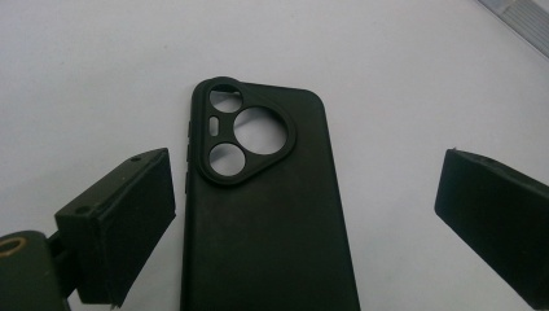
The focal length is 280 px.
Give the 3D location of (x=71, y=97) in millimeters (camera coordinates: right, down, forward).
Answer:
(-103, -30, 142)

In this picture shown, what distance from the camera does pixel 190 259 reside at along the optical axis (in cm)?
11.9

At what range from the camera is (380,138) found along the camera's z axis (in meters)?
0.187

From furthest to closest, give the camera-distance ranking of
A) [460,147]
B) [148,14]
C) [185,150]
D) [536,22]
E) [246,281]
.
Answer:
1. [536,22]
2. [460,147]
3. [148,14]
4. [185,150]
5. [246,281]

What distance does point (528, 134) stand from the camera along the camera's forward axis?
0.231m

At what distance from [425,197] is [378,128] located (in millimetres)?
52

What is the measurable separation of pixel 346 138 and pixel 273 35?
9.1 cm

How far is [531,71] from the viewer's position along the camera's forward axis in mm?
273

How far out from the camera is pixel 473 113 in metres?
0.224

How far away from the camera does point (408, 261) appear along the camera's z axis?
0.503 feet

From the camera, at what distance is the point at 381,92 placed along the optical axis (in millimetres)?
206

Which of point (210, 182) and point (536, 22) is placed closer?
point (210, 182)

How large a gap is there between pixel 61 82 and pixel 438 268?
226 mm

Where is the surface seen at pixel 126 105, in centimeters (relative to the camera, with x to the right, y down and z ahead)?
(-7.9, -2.7, 14.8)

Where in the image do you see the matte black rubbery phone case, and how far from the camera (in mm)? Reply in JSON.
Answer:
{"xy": [264, 201], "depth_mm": 138}

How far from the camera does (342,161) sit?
17.0cm

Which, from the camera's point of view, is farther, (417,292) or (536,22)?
(536,22)

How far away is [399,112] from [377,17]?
0.100 meters
